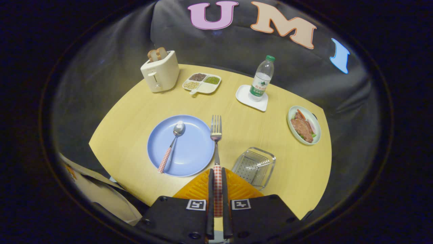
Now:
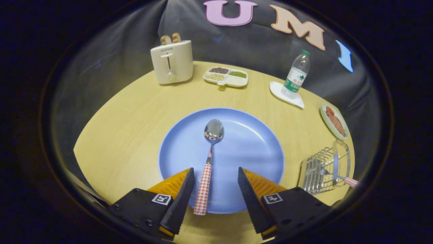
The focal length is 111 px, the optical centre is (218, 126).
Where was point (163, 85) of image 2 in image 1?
[154, 93]
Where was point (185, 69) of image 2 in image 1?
[168, 81]
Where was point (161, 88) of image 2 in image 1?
[153, 95]
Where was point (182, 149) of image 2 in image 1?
[160, 141]
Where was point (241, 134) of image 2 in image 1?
[194, 133]
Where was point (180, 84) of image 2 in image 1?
[166, 92]
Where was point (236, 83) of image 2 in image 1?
[206, 91]
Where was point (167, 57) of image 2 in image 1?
[153, 75]
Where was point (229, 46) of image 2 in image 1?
[212, 50]
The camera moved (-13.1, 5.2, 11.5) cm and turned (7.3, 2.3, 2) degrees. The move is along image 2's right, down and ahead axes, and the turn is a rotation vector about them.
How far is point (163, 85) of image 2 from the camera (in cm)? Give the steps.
Same point in image 1: (154, 93)
Lens distortion: too large to triangulate
Depth ≈ 34.1 cm
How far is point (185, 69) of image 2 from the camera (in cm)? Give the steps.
Same point in image 1: (168, 81)
Lens distortion: too large to triangulate
Depth ≈ 30.6 cm
